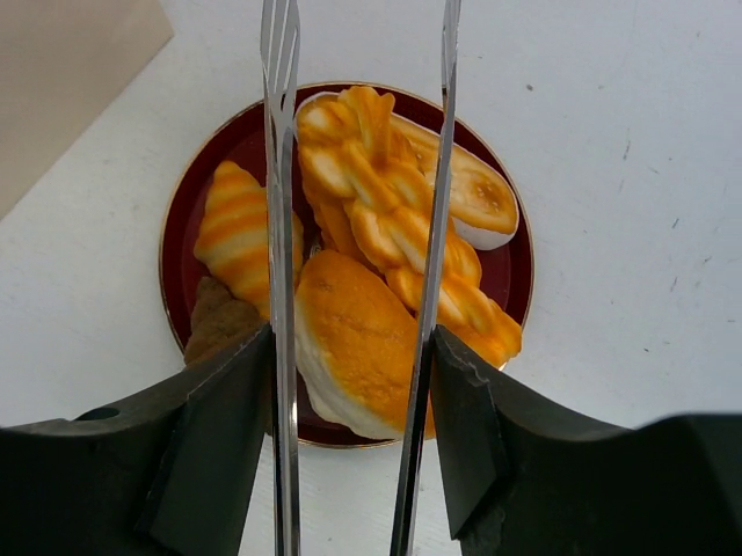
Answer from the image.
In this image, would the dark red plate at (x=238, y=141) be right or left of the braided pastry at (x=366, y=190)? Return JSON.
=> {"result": "left"}
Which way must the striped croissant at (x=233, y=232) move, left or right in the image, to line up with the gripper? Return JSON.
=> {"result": "right"}
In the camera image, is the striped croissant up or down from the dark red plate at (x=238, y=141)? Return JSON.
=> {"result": "down"}
